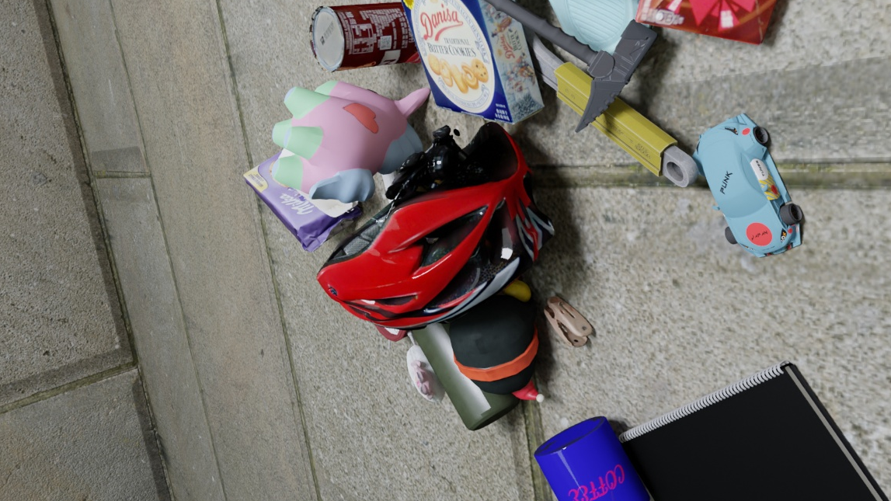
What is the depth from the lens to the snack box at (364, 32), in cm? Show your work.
Opposite edges: (311, 45), (412, 35)
Physical size across the line of sight ~ 11.2 cm
Size in the image = sqrt((412 - 311)**2 + (45 - 35)**2) = 101 px
Focal length ~ 710 px
Distance = focal length * physical size / size in the image = 710 * 11.2 / 101 = 78.7 cm
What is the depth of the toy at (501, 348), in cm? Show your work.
Opposite edges: (520, 280), (520, 399)
Physical size across the line of sight ~ 12.9 cm
Size in the image = 399 - 280 = 119 px
Distance = focal length * physical size / size in the image = 710 * 12.9 / 119 = 77.0 cm
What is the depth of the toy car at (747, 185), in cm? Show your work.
Opposite edges: (719, 123), (777, 254)
Physical size across the line of sight ~ 10.7 cm
Size in the image = sqrt((777 - 719)**2 + (254 - 123)**2) = 143 px
Distance = focal length * physical size / size in the image = 710 * 10.7 / 143 = 53.1 cm
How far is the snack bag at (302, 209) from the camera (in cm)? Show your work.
Opposite edges: (269, 157), (334, 232)
Physical size across the line of sight ~ 14.8 cm
Size in the image = sqrt((334 - 269)**2 + (232 - 157)**2) = 99 px
Distance = focal length * physical size / size in the image = 710 * 14.8 / 99 = 106.1 cm
